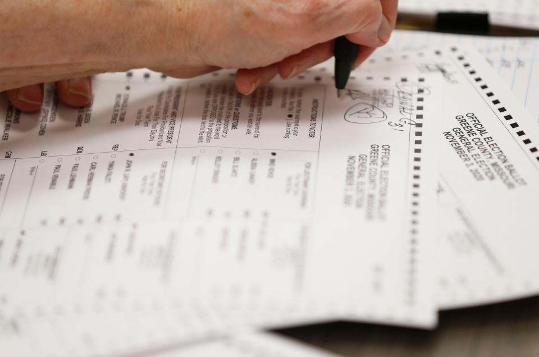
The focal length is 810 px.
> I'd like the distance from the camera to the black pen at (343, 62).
Approx. 38.3cm
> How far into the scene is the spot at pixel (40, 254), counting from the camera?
Approx. 33.7cm
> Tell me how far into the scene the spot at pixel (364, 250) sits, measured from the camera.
Approx. 32.9cm
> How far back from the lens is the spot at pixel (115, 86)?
Approx. 40.4cm
